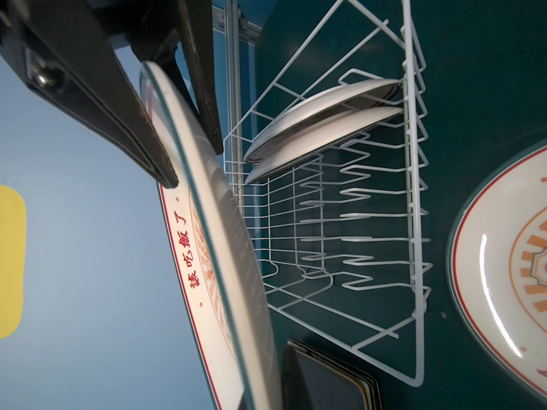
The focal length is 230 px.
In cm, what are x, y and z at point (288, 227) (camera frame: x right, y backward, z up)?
(3.1, -49.8, -4.9)

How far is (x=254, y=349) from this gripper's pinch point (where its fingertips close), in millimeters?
40

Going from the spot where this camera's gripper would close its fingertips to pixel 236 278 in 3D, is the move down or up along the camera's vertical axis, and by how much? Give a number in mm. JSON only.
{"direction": "up", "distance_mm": 40}

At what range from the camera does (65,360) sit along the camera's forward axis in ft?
1.35

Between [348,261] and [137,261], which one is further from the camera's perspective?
[137,261]

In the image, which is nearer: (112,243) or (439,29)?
(439,29)

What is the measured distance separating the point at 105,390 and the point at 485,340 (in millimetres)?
628

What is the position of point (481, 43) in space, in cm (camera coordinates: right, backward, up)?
(20.2, -23.8, 14.6)

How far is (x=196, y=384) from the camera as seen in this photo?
1.680 feet

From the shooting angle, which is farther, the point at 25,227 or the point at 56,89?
the point at 25,227

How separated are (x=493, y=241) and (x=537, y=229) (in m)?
0.03

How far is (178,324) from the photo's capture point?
1.687 feet

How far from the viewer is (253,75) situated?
69.2 cm

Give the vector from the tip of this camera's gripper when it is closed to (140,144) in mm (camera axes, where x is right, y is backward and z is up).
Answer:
(-57, -13, 83)

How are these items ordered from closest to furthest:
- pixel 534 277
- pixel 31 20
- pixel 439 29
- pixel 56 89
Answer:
pixel 31 20, pixel 56 89, pixel 534 277, pixel 439 29

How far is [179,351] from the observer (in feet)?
1.66

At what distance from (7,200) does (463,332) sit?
0.71m

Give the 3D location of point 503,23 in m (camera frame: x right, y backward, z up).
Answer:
(0.210, -0.226, 0.154)

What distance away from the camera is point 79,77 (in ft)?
0.25

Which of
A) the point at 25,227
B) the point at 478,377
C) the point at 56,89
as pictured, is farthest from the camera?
the point at 25,227

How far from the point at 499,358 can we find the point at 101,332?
2.013 ft

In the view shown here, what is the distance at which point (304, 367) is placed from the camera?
36.5cm

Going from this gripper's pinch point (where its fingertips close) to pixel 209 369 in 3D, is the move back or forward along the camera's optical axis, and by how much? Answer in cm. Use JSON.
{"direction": "forward", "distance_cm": 7.3}

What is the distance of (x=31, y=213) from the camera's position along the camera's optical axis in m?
0.42

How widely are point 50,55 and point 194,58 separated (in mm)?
51

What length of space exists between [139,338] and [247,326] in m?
0.56

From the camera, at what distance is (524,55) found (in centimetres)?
21.0
